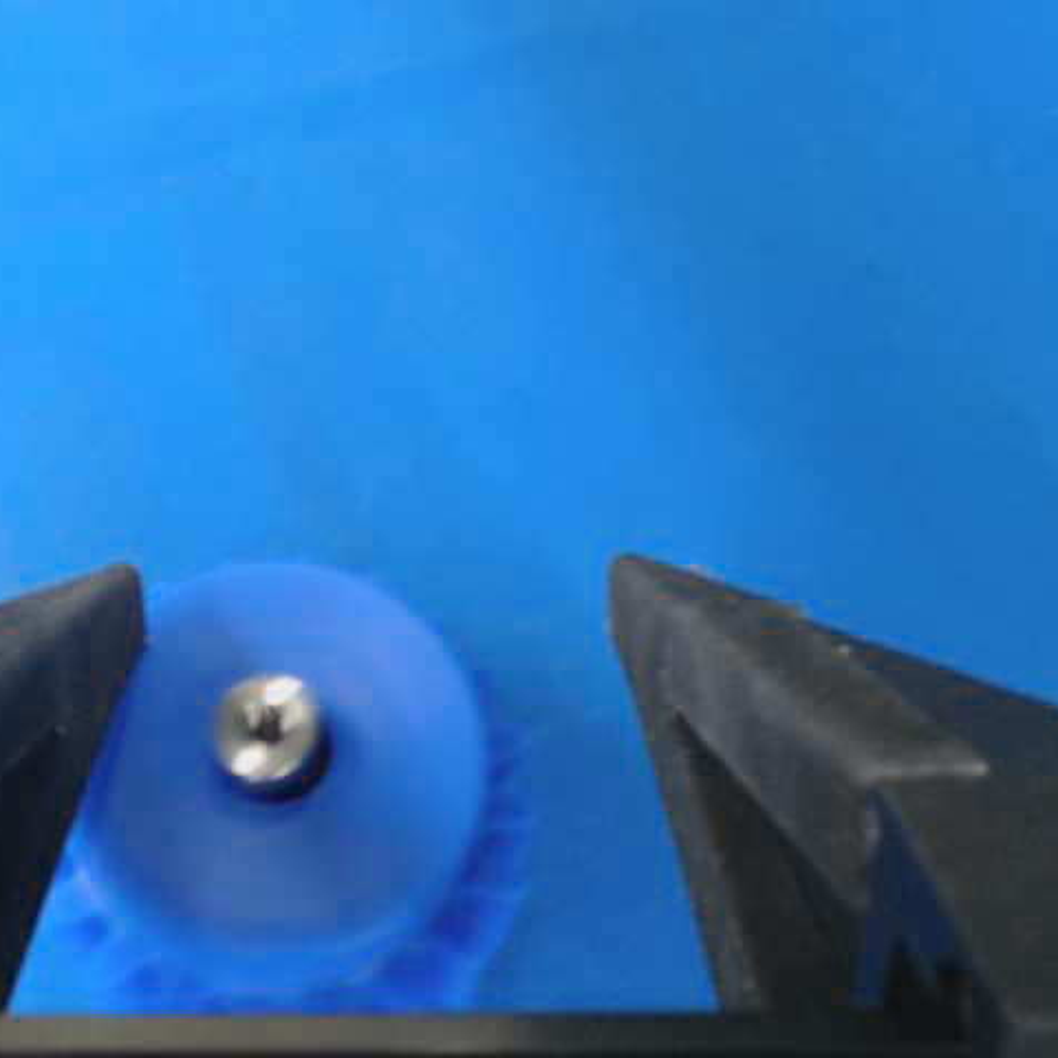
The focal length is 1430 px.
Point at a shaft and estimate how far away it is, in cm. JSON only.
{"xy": [267, 735], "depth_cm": 15.6}
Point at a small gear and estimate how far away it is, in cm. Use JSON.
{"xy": [281, 779], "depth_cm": 15.4}
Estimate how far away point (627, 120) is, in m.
0.292
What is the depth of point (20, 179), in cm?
28.1
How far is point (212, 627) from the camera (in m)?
0.165
